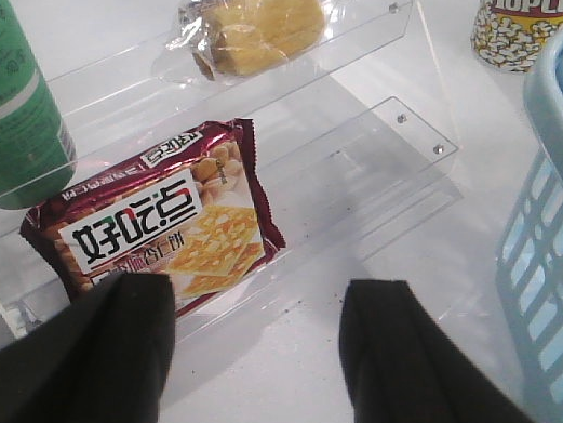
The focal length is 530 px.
* **distance from camera to the surface at (360, 285) (cm):** 11.2
* **distance from camera to the surface at (508, 249) (cm):** 37.5
* **distance from camera to the surface at (270, 252) (cm):** 40.1
* **distance from camera to the surface at (491, 277) (cm):** 41.1
